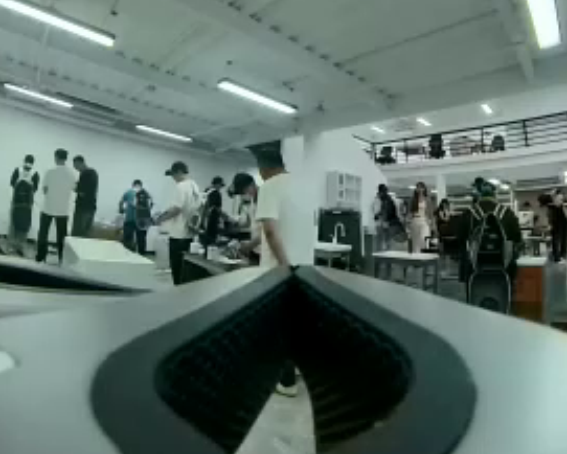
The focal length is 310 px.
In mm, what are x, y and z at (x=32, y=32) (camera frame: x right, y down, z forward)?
(-2816, -1859, 2477)

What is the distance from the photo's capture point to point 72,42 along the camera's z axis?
9.049 feet

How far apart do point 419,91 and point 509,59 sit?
120.4 centimetres

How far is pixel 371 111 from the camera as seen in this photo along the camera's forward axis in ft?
12.453

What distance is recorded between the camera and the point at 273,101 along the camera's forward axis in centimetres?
355.6

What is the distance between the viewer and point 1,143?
3.794 m

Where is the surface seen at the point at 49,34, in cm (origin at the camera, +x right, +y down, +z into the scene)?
(-266.9, -189.3, 259.3)

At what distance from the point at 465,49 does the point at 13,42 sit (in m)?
5.299

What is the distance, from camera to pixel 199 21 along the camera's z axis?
2358mm

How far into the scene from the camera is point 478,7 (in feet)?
5.979

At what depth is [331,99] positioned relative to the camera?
399.9cm

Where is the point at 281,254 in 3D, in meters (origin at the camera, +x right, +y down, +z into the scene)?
(-0.013, 0.170, 2.044)

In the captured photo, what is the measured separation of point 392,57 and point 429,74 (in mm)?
640

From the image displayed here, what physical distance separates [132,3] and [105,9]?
33.7 centimetres

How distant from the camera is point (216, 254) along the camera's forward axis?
2801mm

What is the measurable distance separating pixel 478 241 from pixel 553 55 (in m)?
2.188

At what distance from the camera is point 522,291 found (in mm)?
2756
